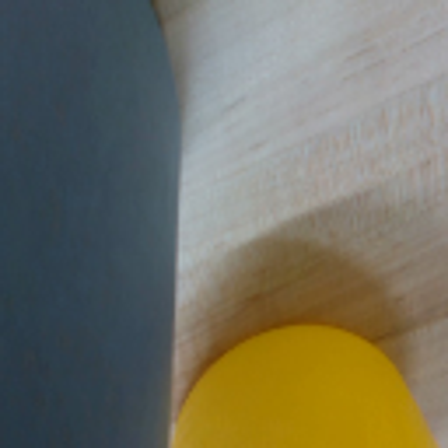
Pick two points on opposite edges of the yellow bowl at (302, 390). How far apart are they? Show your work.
Physical span ≈ 6.4 cm
Opposite edges: (194, 386), (404, 386)
Span in the image = 404 − 194 = 210 px
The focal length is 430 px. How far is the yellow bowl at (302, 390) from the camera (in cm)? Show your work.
Distance = focal length × physical span ÷ span in the image = 430 × 6.4 ÷ 210 = 13.1 cm
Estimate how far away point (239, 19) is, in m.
0.097
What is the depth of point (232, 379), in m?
0.130
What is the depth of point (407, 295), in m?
0.137
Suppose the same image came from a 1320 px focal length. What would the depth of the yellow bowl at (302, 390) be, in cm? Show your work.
Distance = focal length × physical span ÷ span in the image = 1320 × 6.4 ÷ 210 = 40.2 cm
